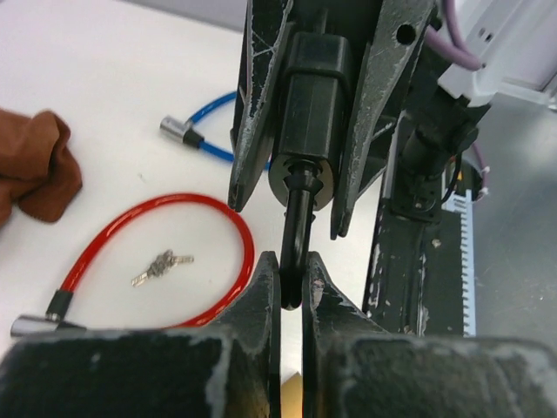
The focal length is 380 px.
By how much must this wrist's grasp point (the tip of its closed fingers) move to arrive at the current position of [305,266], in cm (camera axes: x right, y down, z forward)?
(0.3, -0.1, -2.8)

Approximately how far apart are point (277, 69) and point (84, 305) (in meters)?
0.36

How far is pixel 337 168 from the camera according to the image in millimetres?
131

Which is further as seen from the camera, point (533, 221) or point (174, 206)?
point (533, 221)

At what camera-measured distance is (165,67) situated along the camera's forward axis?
2.045ft

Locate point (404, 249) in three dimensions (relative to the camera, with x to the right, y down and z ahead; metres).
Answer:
(0.160, 0.051, 0.469)

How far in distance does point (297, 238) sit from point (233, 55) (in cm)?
60.9

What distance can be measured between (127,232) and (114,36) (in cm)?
39.8

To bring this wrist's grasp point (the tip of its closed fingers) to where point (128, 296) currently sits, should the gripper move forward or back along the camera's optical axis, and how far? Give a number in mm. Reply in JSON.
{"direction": "forward", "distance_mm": 257}

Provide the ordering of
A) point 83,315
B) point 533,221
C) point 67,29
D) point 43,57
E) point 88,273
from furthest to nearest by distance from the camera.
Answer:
point 67,29, point 43,57, point 533,221, point 88,273, point 83,315

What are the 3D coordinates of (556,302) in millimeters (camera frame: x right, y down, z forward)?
(347, 117, 447)

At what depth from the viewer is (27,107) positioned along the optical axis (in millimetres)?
545

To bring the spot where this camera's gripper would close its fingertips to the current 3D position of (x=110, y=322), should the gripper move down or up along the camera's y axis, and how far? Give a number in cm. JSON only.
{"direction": "down", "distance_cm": 9.6}

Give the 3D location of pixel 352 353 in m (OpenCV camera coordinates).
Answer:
(0.007, 0.013, 0.033)

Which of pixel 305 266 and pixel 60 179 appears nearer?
pixel 305 266

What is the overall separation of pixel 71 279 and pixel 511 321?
493 mm

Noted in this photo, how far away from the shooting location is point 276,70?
0.14 metres

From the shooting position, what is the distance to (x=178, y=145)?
1.744ft

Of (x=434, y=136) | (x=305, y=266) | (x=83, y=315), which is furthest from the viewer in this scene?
(x=434, y=136)

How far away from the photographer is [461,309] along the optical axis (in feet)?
1.41

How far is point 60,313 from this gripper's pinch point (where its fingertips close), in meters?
0.33

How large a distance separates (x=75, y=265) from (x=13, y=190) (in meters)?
0.12

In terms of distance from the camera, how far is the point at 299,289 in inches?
3.97

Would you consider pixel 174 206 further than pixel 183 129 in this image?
No

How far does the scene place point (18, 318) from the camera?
365 mm

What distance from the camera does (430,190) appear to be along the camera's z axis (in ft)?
1.70

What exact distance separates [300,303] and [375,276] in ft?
1.23
